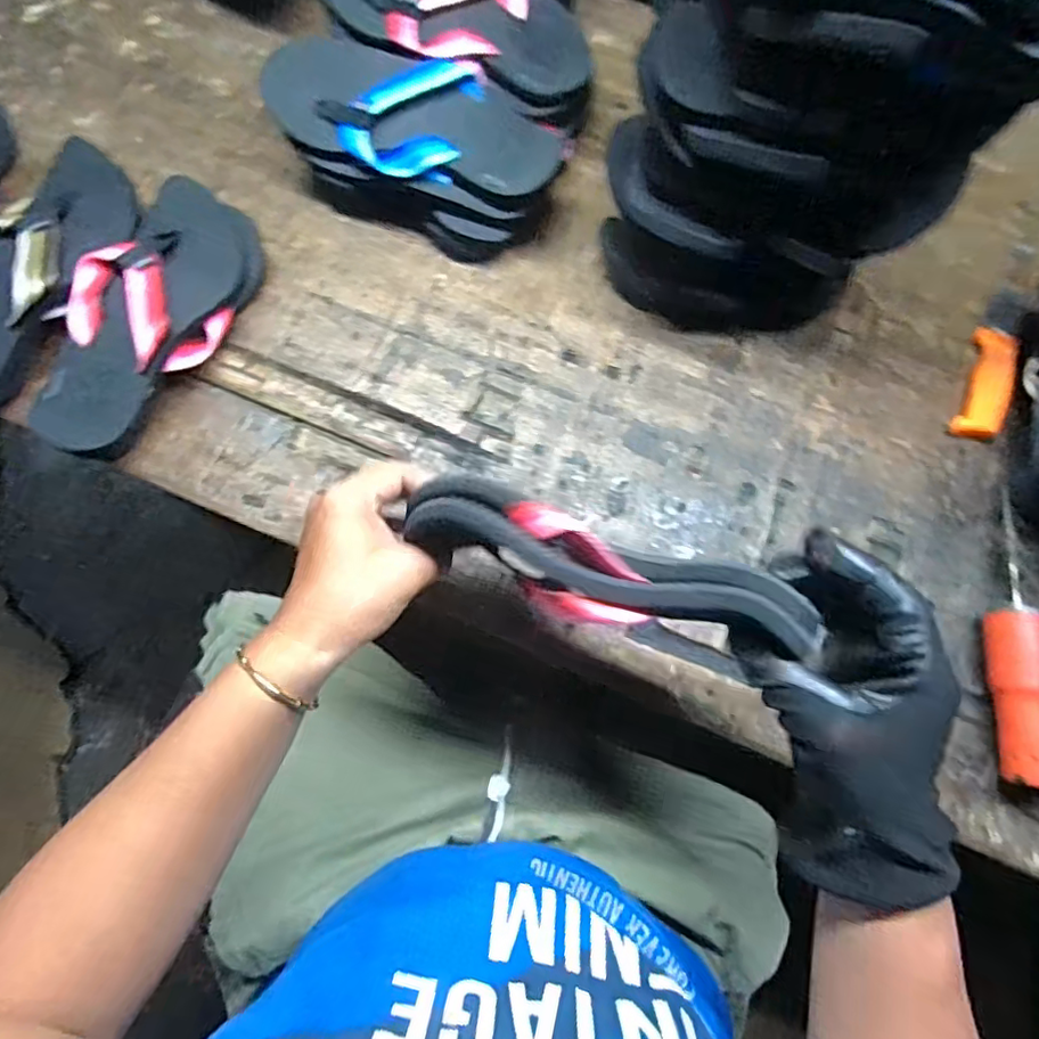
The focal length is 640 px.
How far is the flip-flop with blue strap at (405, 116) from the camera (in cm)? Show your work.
Edge pixels: (259, 82), (564, 155)
Actual size across the line of sight ≈ 26.6 cm
Apparent size = √((564 − 259)² + (155 − 82)²) = 314 px
Depth = focal length × actual size ÷ apparent size = 640 × 26.6 ÷ 314 = 54.2 cm
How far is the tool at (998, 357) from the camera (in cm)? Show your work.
Edge pixels: (1014, 291), (971, 439)
Actual size across the line of sight ≈ 13.8 cm
Apparent size = √((1014 − 971)² + (439 − 291)²) = 154 px
Depth = focal length × actual size ÷ apparent size = 640 × 13.8 ÷ 154 = 57.4 cm
